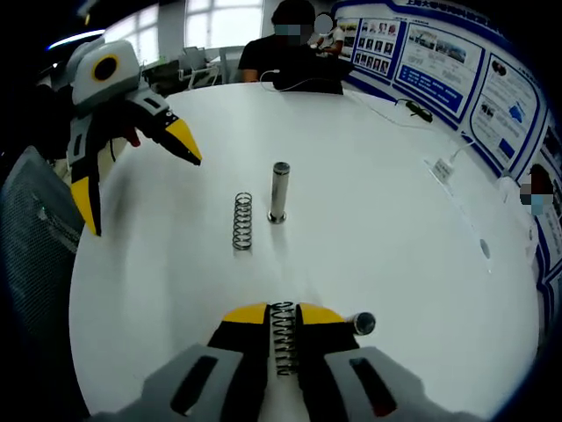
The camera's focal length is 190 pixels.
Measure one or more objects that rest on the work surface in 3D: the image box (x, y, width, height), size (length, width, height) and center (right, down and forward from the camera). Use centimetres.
- silver metal pin: [268, 162, 22, 62], [1.4, 0.9, 5.8], [-0.2, -1.0, 14.4] cm

